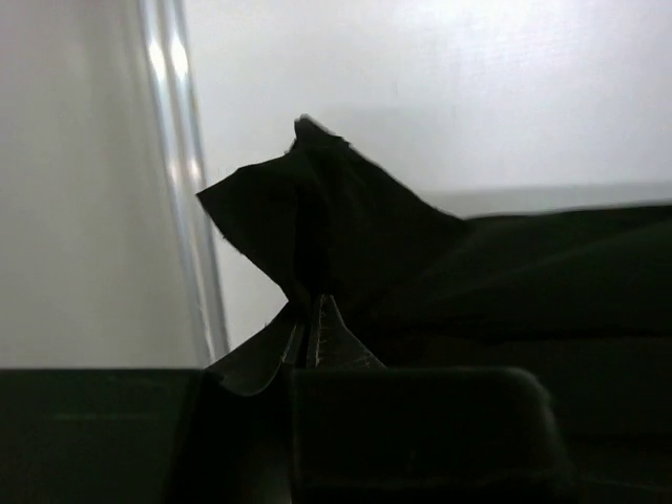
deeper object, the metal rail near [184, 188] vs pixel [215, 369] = the metal rail near [184, 188]
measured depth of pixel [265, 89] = 29 centimeters
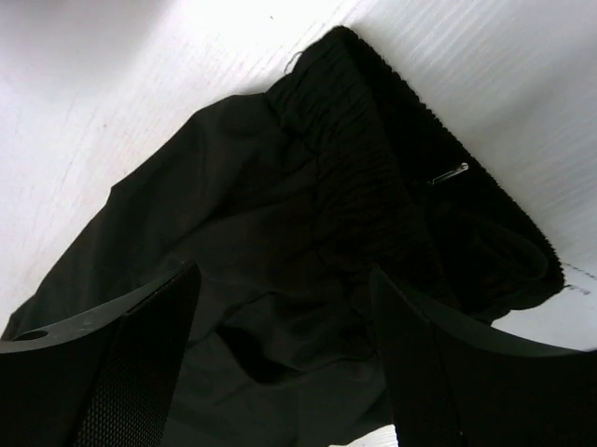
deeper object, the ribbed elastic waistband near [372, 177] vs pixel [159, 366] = the ribbed elastic waistband near [372, 177]
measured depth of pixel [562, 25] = 13 centimeters
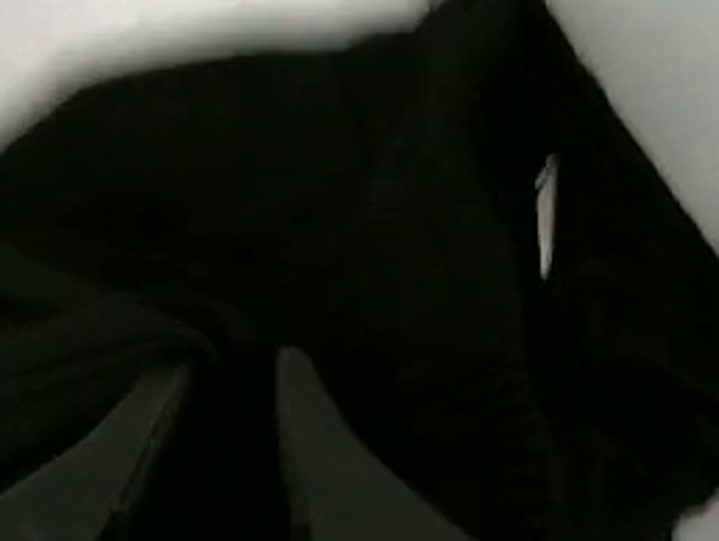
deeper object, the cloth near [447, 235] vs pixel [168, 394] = the cloth near [447, 235]
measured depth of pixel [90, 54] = 29 centimeters
